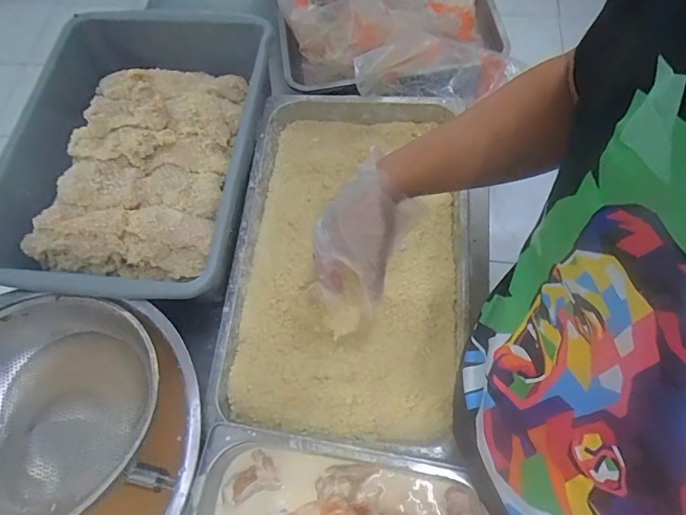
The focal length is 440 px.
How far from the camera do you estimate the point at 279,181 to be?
0.707 m

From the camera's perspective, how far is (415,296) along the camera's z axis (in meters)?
0.600

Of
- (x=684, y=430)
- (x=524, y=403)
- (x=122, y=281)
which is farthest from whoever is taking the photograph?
(x=122, y=281)

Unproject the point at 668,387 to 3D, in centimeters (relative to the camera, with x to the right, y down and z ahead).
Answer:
(14.4, 5.8, 19.0)

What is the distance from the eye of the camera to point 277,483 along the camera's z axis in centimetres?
50.6

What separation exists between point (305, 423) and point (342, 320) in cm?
13.3

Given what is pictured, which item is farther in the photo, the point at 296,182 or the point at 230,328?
the point at 296,182

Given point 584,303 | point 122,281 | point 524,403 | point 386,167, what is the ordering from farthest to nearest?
point 122,281 > point 386,167 > point 524,403 > point 584,303

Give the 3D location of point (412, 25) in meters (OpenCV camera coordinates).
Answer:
(0.119, -0.395, 0.746)

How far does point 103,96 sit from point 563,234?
2.271 feet

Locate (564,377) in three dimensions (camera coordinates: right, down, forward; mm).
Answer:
(139, 75, 271)

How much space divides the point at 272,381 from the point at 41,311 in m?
0.295

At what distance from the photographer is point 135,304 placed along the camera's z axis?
529 millimetres

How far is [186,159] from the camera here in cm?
63.7

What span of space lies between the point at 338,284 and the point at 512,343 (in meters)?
0.237

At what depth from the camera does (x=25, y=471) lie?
20.05 inches

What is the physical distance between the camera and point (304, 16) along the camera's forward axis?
2.372ft

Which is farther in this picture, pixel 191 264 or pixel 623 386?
pixel 191 264

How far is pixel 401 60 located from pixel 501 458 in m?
0.611

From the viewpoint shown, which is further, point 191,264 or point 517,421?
point 191,264

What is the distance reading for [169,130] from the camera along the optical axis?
65.6 cm

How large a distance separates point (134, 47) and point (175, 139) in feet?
0.714

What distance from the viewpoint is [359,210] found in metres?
0.460
